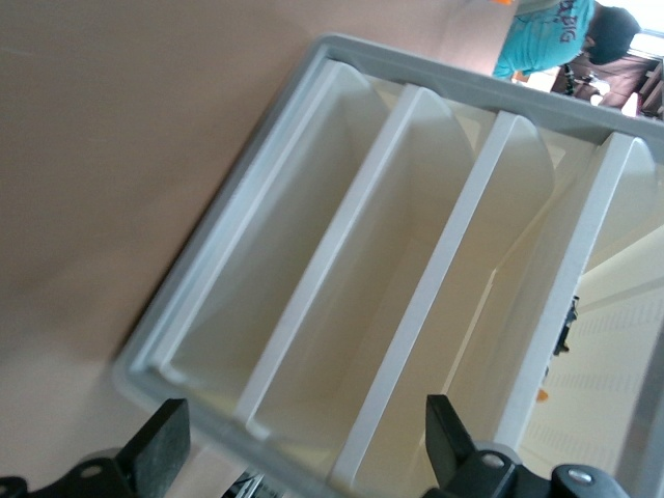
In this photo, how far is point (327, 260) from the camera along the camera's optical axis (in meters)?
0.251

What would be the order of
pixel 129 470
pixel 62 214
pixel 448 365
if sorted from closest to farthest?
1. pixel 129 470
2. pixel 62 214
3. pixel 448 365

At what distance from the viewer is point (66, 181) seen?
7.00 inches

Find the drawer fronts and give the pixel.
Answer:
[414,280]

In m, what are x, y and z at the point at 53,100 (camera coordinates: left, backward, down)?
(0.112, -0.159, -0.061)

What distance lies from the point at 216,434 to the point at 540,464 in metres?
0.230

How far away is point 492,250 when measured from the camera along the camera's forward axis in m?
0.485

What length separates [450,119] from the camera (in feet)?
0.972

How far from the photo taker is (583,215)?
0.730 ft

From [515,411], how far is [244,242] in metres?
0.197

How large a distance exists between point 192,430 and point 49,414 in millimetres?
80

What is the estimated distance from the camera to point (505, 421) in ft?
0.651

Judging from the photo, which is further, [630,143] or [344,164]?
[344,164]

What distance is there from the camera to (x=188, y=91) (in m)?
0.218

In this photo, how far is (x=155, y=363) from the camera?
10.15 inches

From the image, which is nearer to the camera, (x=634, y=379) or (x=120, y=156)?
(x=120, y=156)

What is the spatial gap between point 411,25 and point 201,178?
0.356 meters

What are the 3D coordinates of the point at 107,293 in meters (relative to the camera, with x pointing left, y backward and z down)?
(0.130, -0.227, 0.023)
